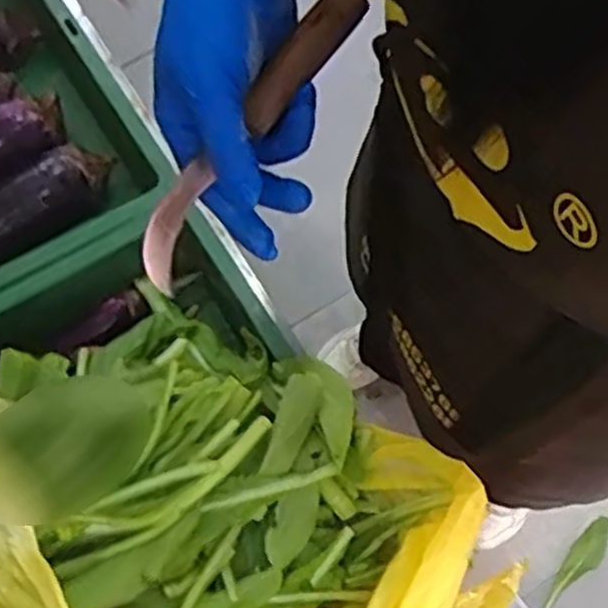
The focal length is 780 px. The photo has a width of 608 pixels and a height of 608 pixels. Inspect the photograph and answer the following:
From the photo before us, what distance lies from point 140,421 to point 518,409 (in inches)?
9.86

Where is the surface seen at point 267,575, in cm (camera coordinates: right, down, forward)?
(-2.4, 18.2, 50.1)

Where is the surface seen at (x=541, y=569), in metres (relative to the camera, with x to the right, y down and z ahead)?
(0.365, 0.408, 1.113)

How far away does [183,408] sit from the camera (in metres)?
0.54

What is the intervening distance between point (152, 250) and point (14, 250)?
11.75 inches

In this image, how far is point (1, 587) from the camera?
0.40 m

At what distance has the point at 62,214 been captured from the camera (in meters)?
0.69

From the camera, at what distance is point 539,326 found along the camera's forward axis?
14.77 inches

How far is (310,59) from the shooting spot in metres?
0.42

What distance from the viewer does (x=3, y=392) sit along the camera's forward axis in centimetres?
54.1

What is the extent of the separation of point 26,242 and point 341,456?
0.34 metres

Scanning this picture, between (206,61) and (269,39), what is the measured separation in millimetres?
37

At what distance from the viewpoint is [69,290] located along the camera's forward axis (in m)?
0.64

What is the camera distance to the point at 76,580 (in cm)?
45.5

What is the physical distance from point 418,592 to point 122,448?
0.716ft

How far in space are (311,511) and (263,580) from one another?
0.192 feet

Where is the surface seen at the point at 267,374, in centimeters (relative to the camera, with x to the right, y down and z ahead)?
(-2.6, 5.6, 58.8)

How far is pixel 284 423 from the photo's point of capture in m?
0.54
